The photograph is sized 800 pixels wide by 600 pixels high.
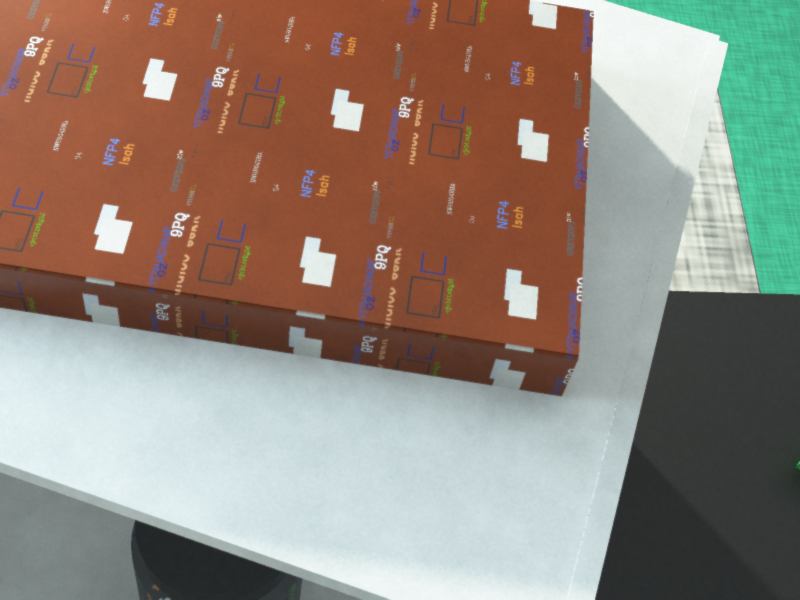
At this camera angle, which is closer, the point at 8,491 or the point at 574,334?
the point at 574,334

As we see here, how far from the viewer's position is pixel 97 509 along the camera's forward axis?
63.5 cm

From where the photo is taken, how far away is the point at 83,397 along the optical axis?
37.7cm

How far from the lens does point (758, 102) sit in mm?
1904

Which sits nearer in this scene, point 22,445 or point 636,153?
point 22,445

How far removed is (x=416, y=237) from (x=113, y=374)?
0.103m

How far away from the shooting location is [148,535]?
476mm

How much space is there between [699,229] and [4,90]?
0.499 meters

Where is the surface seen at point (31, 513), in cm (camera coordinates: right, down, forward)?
(-18.7, 10.8, 63.0)

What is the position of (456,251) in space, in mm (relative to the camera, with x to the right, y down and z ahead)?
(18, -15, 393)

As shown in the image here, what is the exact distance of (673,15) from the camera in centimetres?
199.1

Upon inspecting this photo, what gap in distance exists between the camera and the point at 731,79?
1.925 meters

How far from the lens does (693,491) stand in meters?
0.686

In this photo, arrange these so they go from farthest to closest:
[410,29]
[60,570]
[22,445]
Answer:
[60,570] > [410,29] > [22,445]

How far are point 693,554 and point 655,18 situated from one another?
0.305 meters

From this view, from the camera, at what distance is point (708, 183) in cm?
81.4

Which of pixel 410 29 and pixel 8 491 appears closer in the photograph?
pixel 410 29

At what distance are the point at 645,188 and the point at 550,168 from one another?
4.9cm

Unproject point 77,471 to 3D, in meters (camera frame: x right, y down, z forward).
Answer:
(-0.094, 0.050, 0.364)

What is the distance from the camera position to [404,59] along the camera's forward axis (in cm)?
43.6

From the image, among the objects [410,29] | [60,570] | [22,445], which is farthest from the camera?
[60,570]

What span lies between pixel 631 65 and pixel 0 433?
0.270 meters

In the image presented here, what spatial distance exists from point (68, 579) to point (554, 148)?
1.133ft
